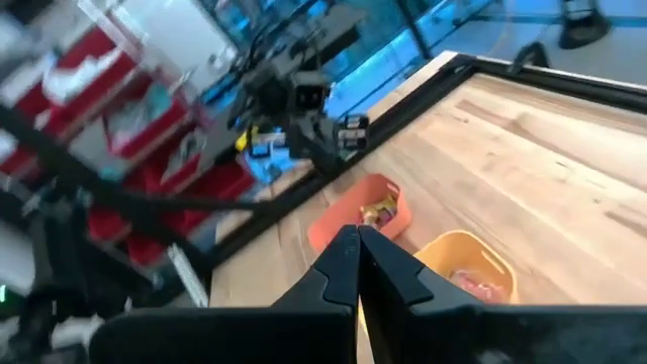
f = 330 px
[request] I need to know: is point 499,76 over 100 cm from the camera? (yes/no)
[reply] No
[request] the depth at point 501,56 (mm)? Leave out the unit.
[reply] 2244
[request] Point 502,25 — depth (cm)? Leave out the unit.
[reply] 254
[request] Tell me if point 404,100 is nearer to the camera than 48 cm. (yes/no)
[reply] No
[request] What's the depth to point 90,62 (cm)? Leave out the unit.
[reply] 201
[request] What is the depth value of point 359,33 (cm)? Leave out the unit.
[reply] 106
